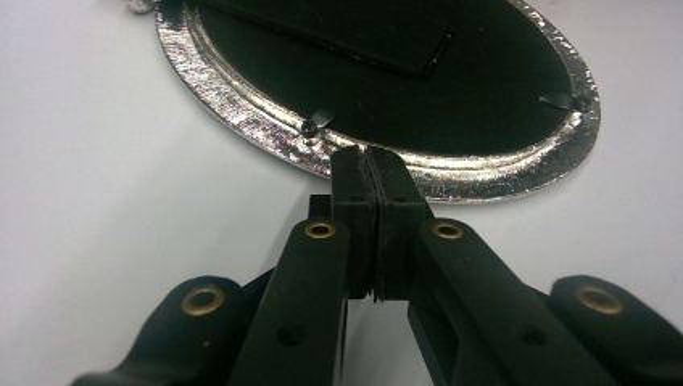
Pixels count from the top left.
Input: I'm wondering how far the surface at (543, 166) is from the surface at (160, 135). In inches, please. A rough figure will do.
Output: 7
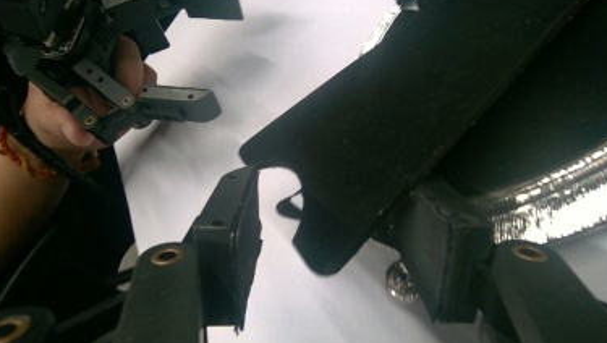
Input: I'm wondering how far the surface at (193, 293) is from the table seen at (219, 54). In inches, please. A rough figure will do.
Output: 11
